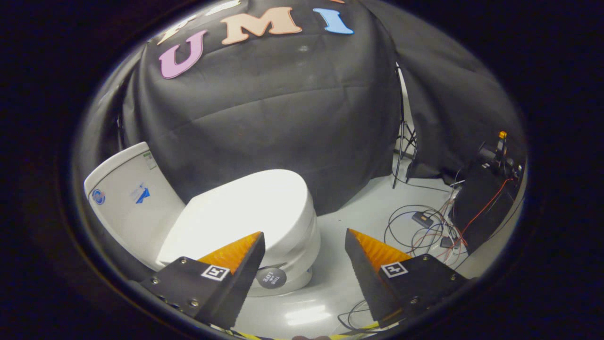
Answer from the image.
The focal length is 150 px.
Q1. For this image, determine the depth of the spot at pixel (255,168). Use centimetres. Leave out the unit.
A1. 66.9

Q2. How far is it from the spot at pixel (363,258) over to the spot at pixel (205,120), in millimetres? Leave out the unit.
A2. 727

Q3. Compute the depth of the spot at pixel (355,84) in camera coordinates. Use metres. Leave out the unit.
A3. 0.538

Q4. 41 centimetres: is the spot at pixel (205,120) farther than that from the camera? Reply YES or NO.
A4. YES

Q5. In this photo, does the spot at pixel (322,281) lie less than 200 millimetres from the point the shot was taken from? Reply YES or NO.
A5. NO

